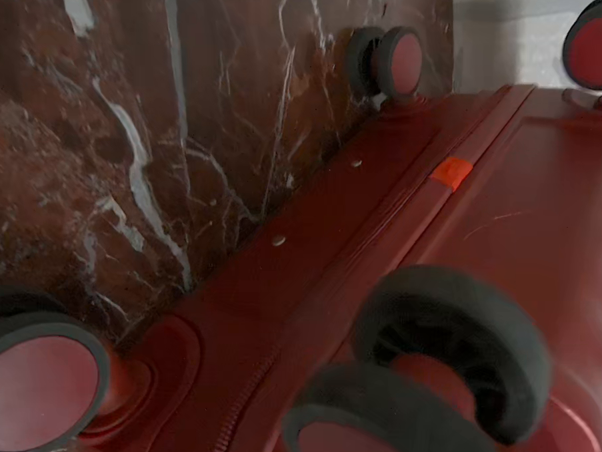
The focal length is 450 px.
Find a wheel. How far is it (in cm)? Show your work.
Pixel: (432, 312)
Opposite edges: (373, 291), (548, 394)
Size in the image = √((548 - 373)² + (394 - 291)²) = 203 px
Real size ≈ 5.0 cm
Depth = focal length × real size / size in the image = 450 × 5.0 / 203 = 11.1 cm
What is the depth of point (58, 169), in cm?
21.0
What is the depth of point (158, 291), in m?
0.27
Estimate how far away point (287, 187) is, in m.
0.35
